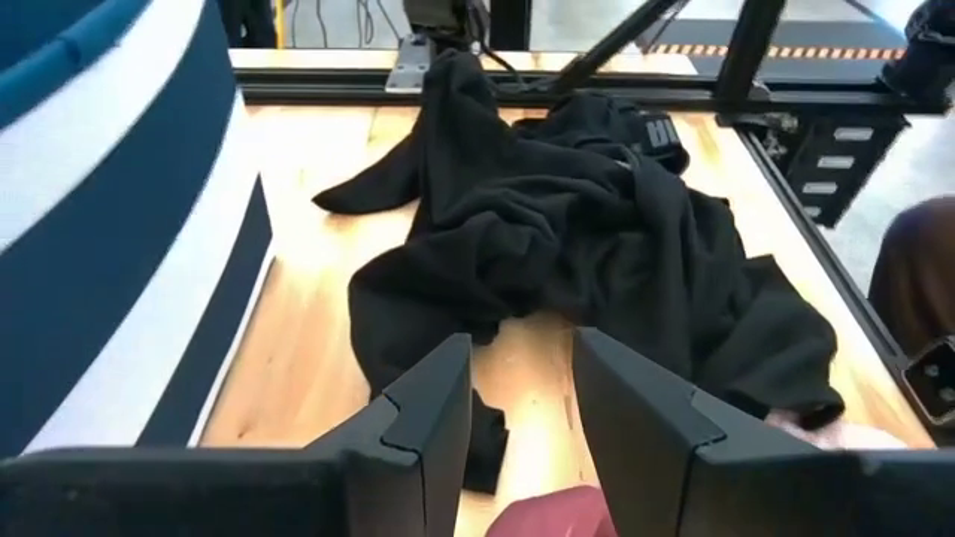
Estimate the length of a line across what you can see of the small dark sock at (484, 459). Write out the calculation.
Physical size ≈ 5.3 cm
Edge pixels: (481, 492), (490, 407)
Size in the image = √((490 - 481)² + (492 - 407)²) = 85 px
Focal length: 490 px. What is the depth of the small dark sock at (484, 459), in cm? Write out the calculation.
Depth = focal length × physical size / size in the image = 490 × 5.3 / 85 = 30.6 cm
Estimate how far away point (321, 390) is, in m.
0.355
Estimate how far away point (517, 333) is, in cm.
39.3
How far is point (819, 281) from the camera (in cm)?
43.1
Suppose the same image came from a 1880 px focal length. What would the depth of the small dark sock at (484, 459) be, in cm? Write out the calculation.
Depth = focal length × physical size / size in the image = 1880 × 5.3 / 85 = 117.2 cm
